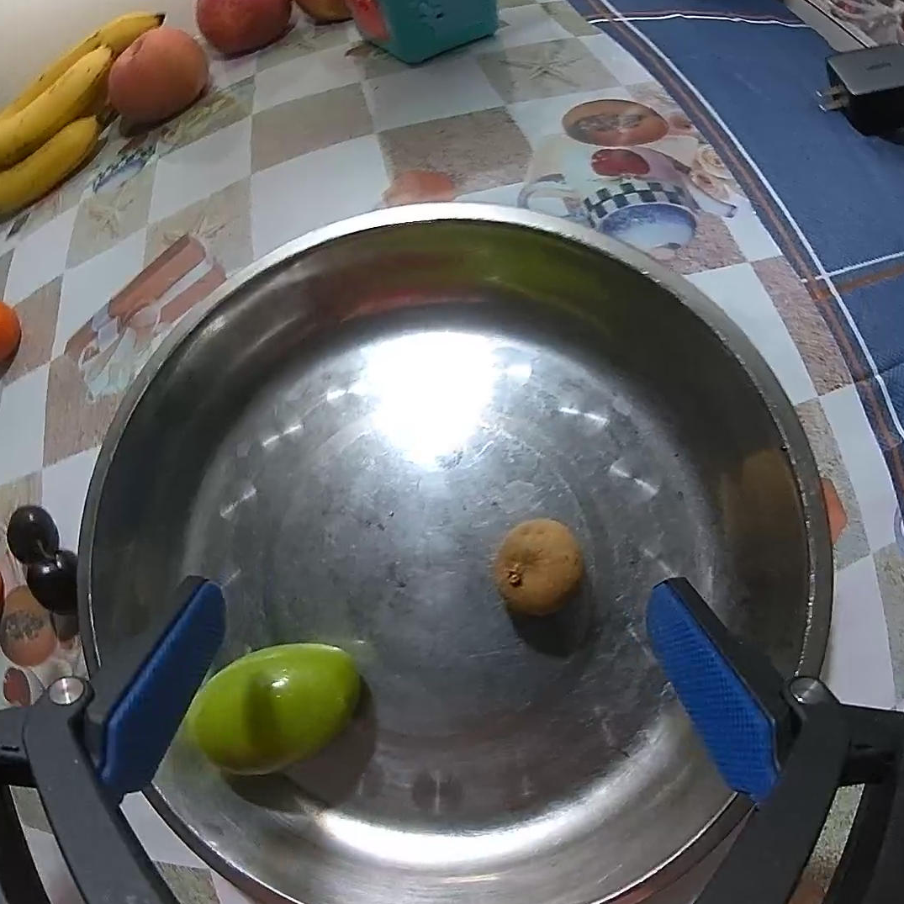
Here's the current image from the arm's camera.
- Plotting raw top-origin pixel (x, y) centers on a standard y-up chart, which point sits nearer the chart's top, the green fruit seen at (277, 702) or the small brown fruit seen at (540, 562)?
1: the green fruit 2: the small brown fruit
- 1
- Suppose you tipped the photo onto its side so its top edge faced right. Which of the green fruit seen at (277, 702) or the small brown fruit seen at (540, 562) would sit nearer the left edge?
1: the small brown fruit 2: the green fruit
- 2
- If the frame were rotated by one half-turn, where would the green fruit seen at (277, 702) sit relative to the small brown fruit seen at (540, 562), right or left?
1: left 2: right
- 2
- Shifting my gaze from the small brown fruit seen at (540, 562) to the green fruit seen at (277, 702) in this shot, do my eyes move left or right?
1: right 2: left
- 2
